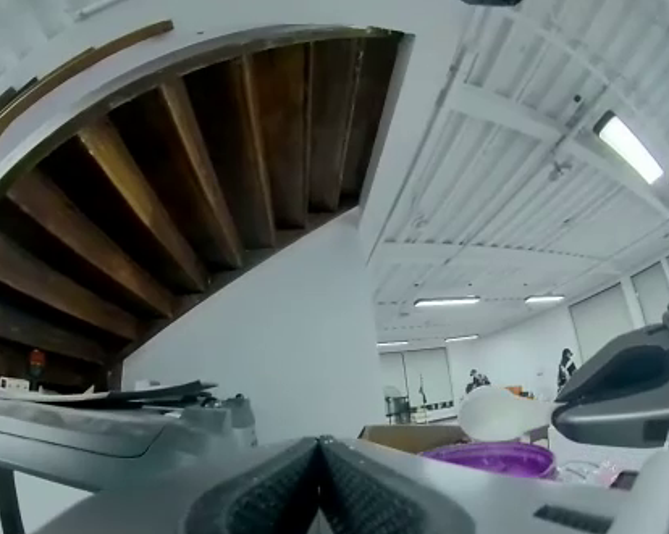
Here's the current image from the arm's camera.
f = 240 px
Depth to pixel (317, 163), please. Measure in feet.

About 5 ft.

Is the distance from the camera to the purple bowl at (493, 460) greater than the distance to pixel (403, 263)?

Nope.

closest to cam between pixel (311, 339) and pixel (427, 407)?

Pixel (311, 339).

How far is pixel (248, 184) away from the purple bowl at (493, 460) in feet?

About 4 ft.

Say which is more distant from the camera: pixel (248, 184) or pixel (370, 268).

Pixel (370, 268).

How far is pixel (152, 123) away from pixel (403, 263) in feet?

About 9 ft.

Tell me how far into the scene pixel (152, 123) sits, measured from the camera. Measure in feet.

About 2 ft.

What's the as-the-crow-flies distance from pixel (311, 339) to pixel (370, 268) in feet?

About 6 ft.

